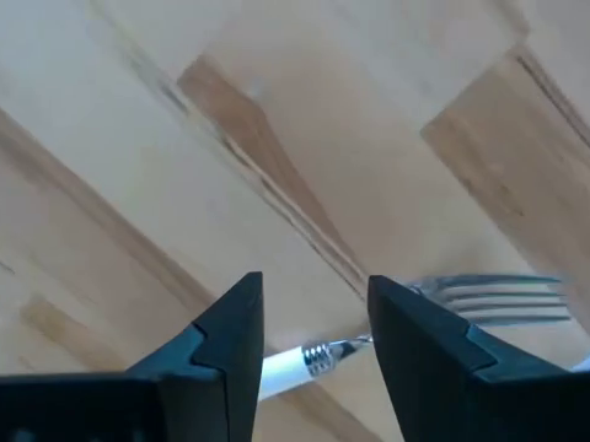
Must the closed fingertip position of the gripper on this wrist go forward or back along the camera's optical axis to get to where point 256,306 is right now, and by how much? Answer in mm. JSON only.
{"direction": "back", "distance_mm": 25}

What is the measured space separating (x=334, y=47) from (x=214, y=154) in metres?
0.048

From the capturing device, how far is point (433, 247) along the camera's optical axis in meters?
0.136

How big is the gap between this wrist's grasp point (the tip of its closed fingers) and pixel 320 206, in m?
0.031

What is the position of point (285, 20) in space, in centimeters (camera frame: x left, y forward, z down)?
(0.3, 11.4, -5.7)

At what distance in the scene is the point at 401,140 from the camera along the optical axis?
0.125 metres

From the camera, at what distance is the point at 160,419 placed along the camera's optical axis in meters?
0.035

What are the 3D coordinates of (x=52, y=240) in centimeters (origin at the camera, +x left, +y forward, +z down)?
(8.2, 13.2, 0.6)

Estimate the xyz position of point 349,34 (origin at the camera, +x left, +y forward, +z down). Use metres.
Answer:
(-0.016, 0.115, -0.054)

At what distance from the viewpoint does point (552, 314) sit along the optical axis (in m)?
0.145

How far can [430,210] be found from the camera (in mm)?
132

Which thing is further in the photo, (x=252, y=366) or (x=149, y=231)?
(x=149, y=231)

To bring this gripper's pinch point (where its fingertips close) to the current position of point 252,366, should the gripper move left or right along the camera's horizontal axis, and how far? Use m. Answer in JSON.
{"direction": "left", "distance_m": 0.017}

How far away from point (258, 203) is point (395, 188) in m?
0.044

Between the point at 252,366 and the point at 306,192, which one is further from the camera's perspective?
the point at 306,192

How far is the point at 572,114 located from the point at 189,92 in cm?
11.7

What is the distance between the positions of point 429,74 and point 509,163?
0.128 ft

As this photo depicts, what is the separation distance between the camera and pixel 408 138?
0.125 meters

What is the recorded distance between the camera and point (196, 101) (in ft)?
0.393

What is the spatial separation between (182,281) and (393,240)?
7.4 cm

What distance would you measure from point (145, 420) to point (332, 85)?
0.346 ft

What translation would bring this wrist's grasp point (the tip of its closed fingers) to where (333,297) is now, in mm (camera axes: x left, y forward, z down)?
(-5, 32, 8)

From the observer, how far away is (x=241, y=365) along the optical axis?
0.228ft

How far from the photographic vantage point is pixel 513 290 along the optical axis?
142 millimetres
